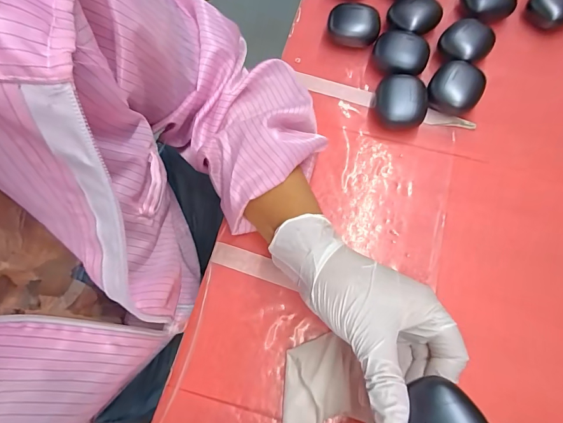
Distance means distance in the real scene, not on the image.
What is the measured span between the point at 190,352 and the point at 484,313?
0.25 meters

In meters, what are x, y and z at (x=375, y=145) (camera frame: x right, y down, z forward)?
(0.095, -0.067, 0.355)

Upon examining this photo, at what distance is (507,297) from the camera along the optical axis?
11.85 inches

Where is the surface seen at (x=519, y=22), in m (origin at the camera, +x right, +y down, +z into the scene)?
(0.279, -0.221, 0.404)

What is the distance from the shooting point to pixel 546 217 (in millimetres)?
323

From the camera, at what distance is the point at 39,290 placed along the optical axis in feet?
0.69

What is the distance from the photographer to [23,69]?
0.13 m

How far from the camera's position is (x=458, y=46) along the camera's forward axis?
0.36 m

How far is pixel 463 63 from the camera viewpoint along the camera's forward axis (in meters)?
0.35

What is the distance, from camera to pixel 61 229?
185 mm

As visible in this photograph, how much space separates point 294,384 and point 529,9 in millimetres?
467

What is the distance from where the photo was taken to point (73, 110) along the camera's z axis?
14.0 cm

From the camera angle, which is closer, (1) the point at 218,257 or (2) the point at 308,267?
(2) the point at 308,267

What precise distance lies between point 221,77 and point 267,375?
0.814 feet

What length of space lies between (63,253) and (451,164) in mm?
332

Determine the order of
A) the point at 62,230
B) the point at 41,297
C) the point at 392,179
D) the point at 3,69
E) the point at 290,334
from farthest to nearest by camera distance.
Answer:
the point at 392,179, the point at 290,334, the point at 41,297, the point at 62,230, the point at 3,69

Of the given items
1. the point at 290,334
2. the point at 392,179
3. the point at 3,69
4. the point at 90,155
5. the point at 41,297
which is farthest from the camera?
the point at 392,179

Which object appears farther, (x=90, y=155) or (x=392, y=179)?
(x=392, y=179)

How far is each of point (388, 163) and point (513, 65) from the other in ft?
0.65

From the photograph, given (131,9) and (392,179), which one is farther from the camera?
(392,179)

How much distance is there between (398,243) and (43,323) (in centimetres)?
26.7

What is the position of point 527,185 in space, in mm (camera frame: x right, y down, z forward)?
(239, -25, 334)

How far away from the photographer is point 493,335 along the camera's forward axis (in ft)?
0.95
